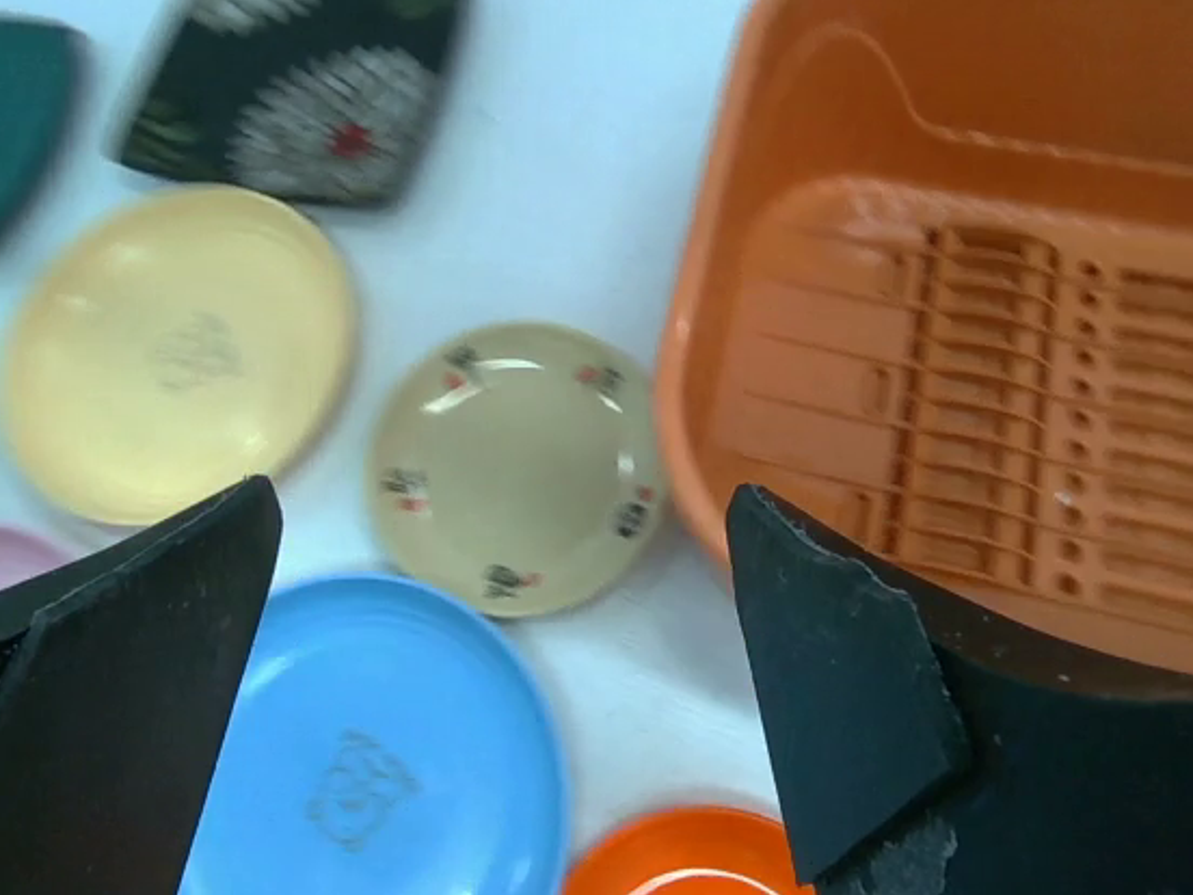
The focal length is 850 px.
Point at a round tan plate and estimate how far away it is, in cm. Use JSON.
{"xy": [182, 349], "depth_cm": 47.7}
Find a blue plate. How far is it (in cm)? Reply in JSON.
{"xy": [390, 777], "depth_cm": 38.5}
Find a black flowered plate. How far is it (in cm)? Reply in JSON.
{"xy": [292, 89], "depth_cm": 53.0}
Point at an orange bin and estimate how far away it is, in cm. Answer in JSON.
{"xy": [947, 331], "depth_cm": 41.8}
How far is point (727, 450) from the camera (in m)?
0.407
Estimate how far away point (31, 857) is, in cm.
8.0
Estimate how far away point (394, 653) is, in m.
0.403
